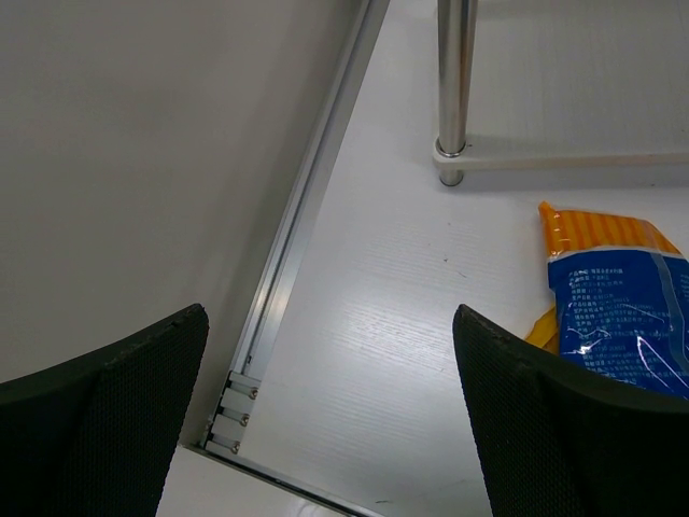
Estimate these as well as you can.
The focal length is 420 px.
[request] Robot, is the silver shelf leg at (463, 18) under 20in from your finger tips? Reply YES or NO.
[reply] YES.
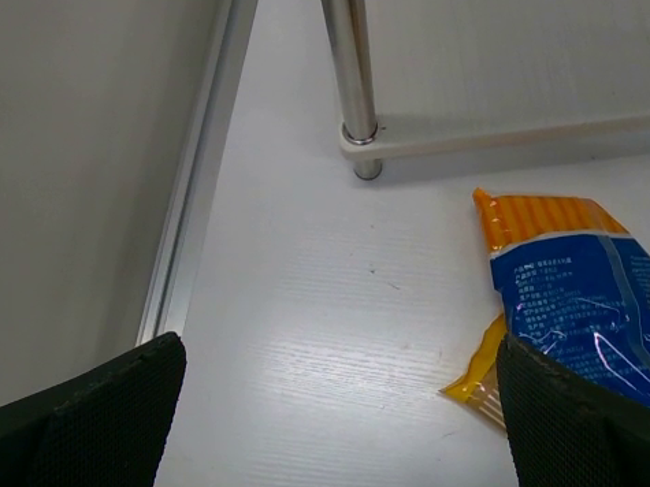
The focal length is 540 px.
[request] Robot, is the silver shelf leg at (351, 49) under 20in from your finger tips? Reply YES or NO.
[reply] YES.
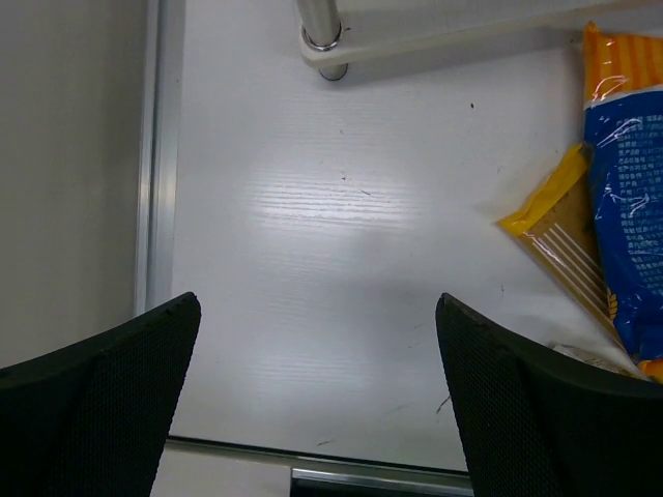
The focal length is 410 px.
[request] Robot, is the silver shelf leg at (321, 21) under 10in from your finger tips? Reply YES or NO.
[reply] YES.
